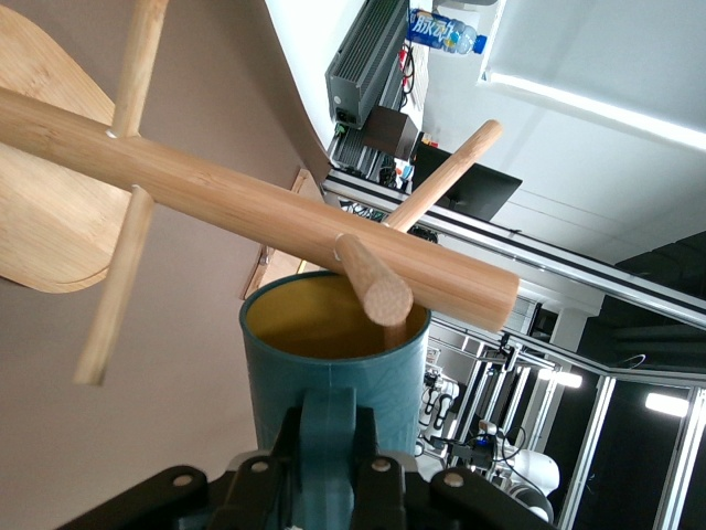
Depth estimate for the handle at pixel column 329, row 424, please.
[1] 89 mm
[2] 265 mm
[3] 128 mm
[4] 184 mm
[3]
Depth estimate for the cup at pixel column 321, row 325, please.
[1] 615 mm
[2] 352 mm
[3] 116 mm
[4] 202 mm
[4]
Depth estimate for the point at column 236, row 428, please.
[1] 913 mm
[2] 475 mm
[1]
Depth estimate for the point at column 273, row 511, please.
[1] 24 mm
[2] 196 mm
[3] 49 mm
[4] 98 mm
[4]
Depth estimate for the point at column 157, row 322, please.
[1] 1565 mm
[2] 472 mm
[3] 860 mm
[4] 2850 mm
[2]
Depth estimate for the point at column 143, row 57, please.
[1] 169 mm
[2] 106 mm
[1]
